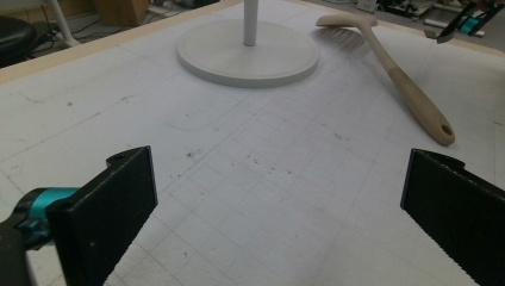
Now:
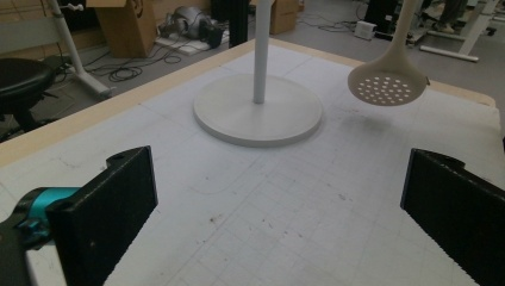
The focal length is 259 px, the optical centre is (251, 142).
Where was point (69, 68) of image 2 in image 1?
[56, 35]
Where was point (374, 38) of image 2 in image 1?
[377, 11]
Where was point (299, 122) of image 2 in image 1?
[293, 64]
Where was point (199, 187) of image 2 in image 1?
[177, 124]
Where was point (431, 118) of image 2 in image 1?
[438, 67]
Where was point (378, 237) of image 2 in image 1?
[377, 175]
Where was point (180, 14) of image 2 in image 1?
out of view
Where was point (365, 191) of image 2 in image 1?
[364, 131]
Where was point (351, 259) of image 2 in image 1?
[347, 195]
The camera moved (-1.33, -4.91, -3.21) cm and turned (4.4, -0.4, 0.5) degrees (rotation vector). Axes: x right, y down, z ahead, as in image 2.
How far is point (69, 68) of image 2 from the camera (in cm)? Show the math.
Match in image 1: (56, 35)
Lens distortion: small
Corrected for the turn = (56, 35) rotated by (-4.4, 0.4, -0.5) degrees = (63, 60)
Disparity in y = 60 − 68 = -8 px, too small to triangulate
Depth by eye ≈ 171.4 cm
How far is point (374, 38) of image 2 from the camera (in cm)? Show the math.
Match in image 1: (377, 11)
Lens distortion: small
Corrected for the turn = (377, 11) rotated by (-4.4, 0.4, -0.5) degrees = (374, 34)
Disparity in y = 34 − 38 = -4 px, too small to triangulate
Depth by eye ≈ 294.5 cm
